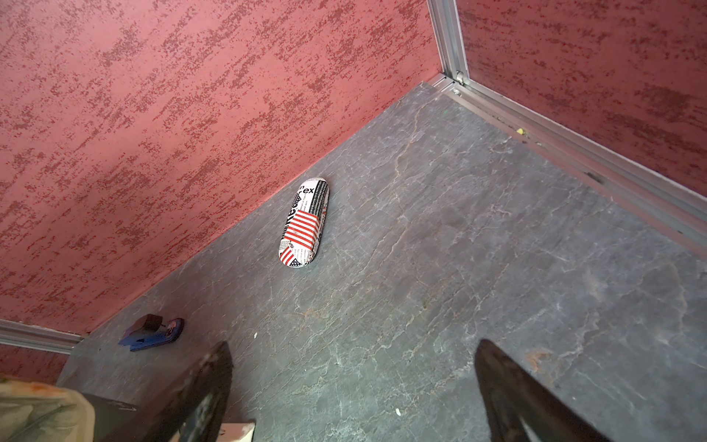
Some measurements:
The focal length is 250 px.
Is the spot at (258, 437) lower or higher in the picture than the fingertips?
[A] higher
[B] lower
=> [B] lower
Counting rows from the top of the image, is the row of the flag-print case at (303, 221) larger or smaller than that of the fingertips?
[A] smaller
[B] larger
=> [A] smaller
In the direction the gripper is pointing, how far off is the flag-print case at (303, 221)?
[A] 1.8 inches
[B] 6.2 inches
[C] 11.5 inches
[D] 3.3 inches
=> [C] 11.5 inches
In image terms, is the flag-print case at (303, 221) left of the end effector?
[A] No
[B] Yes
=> [B] Yes
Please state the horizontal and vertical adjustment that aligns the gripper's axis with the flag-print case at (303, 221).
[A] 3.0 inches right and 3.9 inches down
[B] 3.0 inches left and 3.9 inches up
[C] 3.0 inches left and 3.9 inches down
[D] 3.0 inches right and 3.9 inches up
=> [C] 3.0 inches left and 3.9 inches down
